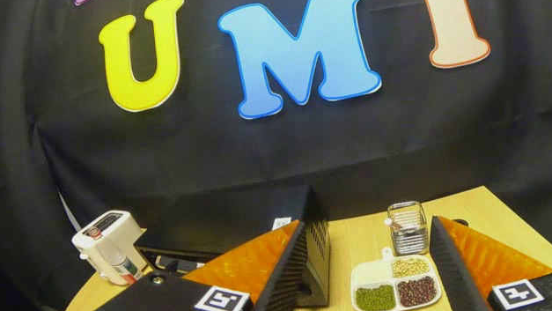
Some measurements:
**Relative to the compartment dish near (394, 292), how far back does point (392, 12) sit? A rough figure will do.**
about 10 centimeters

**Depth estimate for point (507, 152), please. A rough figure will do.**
about 56 centimeters

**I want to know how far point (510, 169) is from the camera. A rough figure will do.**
about 56 centimeters

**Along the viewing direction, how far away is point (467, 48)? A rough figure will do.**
about 49 centimeters

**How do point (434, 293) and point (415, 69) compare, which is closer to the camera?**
point (434, 293)

